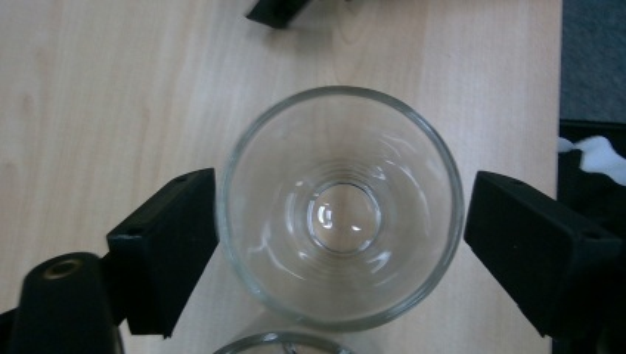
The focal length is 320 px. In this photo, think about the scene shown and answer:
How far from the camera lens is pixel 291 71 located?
206 millimetres

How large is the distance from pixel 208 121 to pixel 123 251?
0.503 ft

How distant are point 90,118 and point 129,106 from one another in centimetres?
2.9

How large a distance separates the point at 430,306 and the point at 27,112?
29.4 centimetres

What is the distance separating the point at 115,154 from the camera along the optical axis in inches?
8.31

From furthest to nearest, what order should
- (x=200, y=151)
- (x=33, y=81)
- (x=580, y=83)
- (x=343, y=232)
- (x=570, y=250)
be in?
(x=580, y=83) > (x=33, y=81) > (x=200, y=151) > (x=343, y=232) > (x=570, y=250)

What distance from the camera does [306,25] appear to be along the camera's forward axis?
209 millimetres

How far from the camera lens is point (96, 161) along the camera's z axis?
212mm

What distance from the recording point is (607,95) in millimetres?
760

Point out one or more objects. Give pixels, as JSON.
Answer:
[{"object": "glass", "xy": [340, 211]}]

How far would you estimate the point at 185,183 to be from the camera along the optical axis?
8.9 cm

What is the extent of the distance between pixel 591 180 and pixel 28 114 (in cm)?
38.4

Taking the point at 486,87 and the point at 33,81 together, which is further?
the point at 33,81

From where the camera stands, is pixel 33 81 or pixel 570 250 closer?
pixel 570 250

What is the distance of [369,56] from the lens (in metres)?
0.201

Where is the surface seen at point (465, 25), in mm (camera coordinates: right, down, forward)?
(95, -94, 197)

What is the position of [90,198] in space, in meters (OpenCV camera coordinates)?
(-0.146, 0.014, 0.209)

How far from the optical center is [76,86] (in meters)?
0.222
